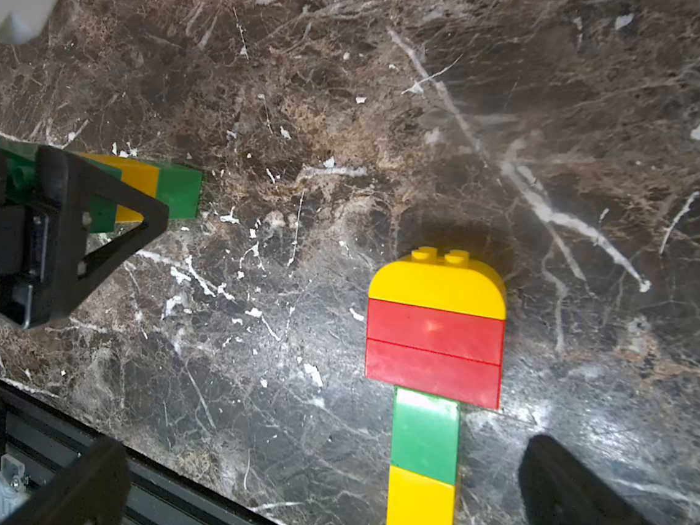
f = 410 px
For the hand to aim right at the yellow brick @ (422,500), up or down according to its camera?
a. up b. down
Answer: b.
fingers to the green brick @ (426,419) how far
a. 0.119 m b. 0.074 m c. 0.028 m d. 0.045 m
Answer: a.
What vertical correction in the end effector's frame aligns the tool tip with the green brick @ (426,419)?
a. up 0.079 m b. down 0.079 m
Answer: b.
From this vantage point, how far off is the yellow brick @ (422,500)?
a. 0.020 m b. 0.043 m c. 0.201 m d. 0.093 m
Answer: c.
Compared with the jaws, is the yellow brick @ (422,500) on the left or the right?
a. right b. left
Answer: a.
